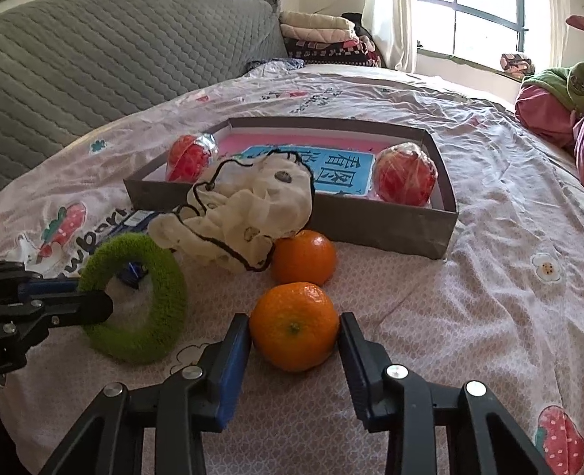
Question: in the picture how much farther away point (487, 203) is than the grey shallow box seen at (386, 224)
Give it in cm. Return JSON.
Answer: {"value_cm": 5.0}

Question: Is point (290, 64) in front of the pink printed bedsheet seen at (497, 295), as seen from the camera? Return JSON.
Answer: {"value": false}

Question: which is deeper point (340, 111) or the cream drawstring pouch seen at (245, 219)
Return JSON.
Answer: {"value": "point (340, 111)"}

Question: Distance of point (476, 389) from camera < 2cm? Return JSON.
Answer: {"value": false}

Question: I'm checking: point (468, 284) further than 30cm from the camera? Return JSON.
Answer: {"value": false}

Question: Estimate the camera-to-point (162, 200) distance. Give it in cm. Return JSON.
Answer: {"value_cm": 23.0}

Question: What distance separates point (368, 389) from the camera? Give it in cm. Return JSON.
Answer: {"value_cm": 6.9}

